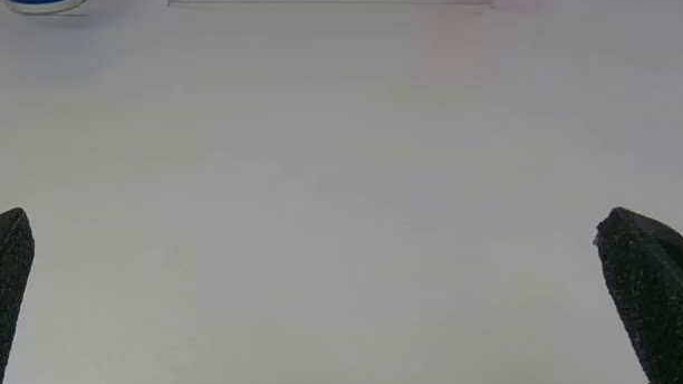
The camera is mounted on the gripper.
- Checking: how far is the surface at (374,284) from my camera right now, in cm?
- About 30.4 centimeters
- Tell me if the surface at (659,0) is nearer to the camera than 30 centimeters.
- No
- Farther one, the surface at (8,248) or the surface at (118,312)?
- The surface at (118,312)
- How much extra distance from the camera does the surface at (534,11) have compared with the surface at (142,291), in cm?
- About 25.4 centimeters
- Depth estimate for the surface at (539,324), please. Use cm.
- About 29.2 centimeters
- Tell me the distance between the surface at (118,312) and the surface at (534,11). Use cm.
- About 38.9 centimeters
